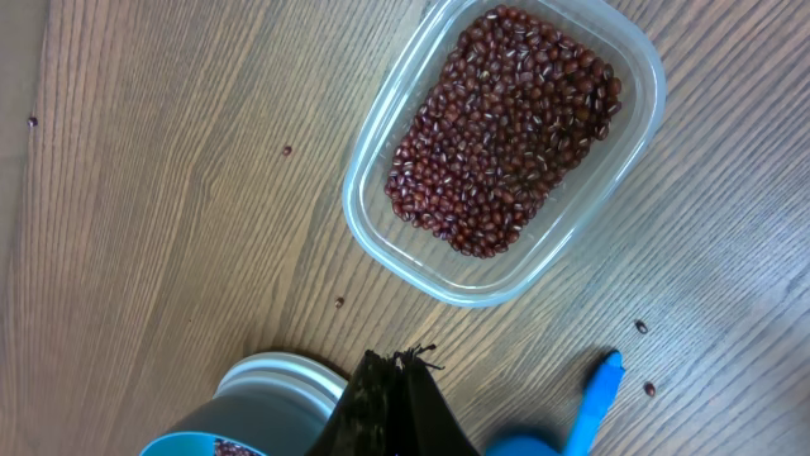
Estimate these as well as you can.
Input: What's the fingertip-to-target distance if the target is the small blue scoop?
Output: 272 mm
